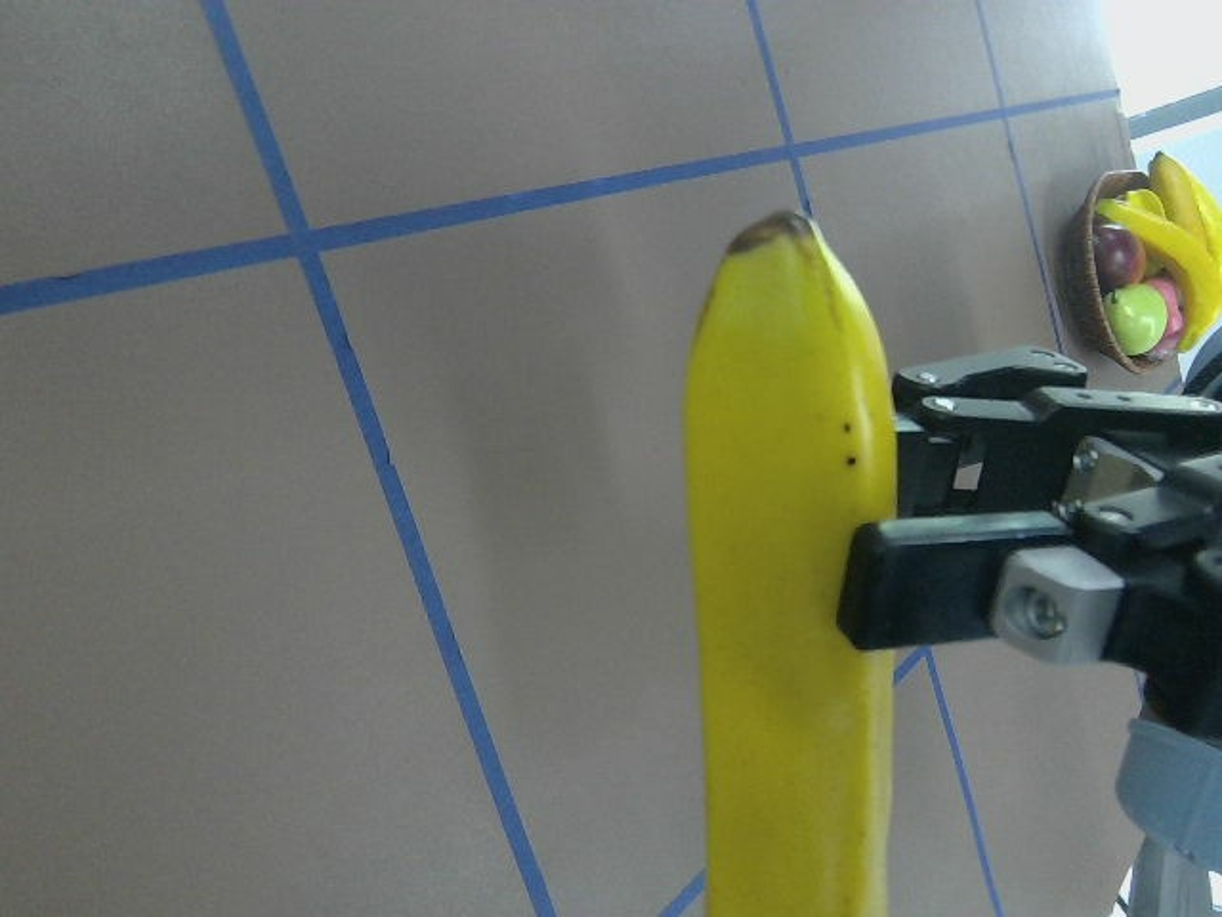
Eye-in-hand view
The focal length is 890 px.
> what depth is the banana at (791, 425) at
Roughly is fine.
13 centimeters.
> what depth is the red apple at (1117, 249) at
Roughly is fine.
95 centimeters.
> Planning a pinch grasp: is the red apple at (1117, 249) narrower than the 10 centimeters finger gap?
Yes.
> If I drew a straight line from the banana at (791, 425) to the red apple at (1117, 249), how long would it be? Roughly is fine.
99 centimeters.
